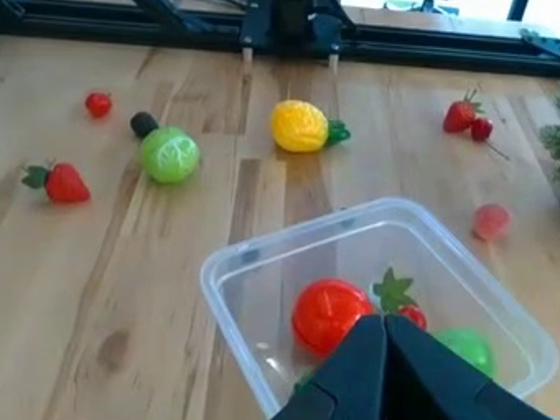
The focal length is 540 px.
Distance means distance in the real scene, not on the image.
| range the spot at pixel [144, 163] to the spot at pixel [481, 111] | 14.9 in |
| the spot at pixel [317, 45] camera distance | 26.9 in |
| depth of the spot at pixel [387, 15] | 31.7 in |
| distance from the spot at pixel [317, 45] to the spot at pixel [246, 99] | 5.3 in |
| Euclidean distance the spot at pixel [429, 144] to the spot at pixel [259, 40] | 10.2 in |
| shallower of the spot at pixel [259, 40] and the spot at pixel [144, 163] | The spot at pixel [144, 163] |
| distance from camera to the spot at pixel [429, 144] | 22.5 in |
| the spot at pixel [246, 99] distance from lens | 24.4 in |
